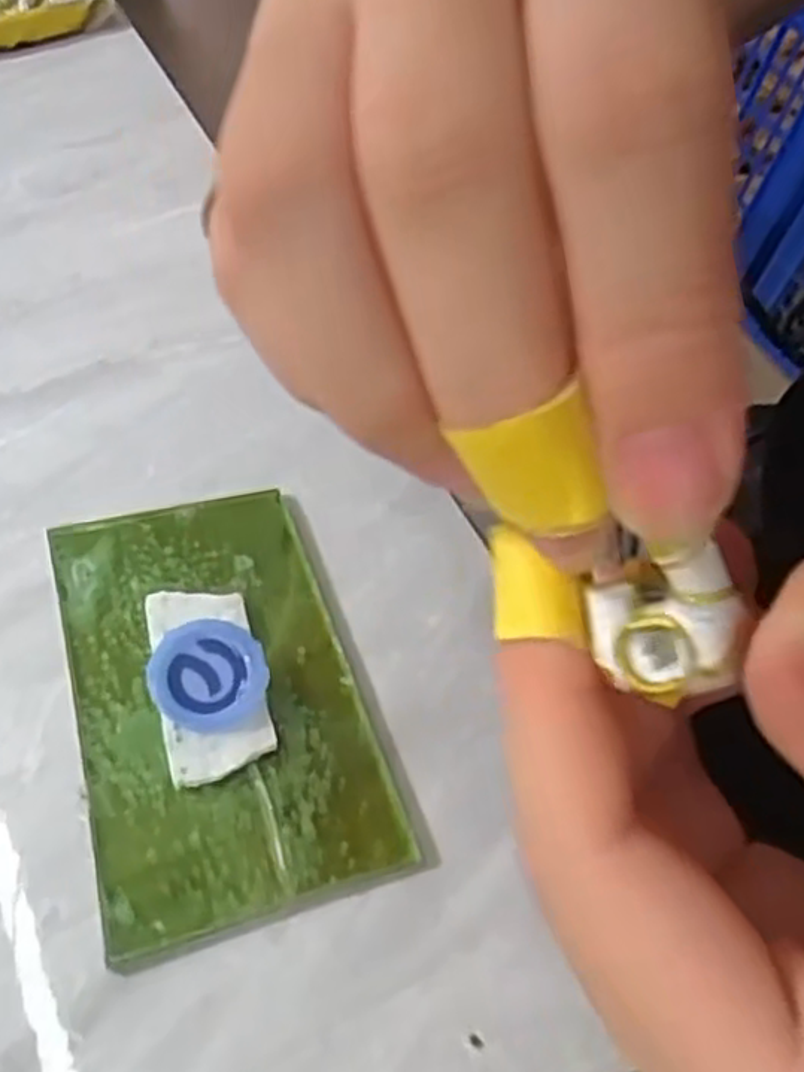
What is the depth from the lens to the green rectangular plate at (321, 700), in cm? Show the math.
Edge pixels: (124, 515), (270, 921)
True size across the line of sight ≈ 10.4 cm
Size in pixels = √((270 − 124)² + (921 − 515)²) = 431 px
Focal length ≈ 930 px
Depth = focal length × true size ÷ size in pixels = 930 × 10.4 ÷ 431 = 22.4 cm
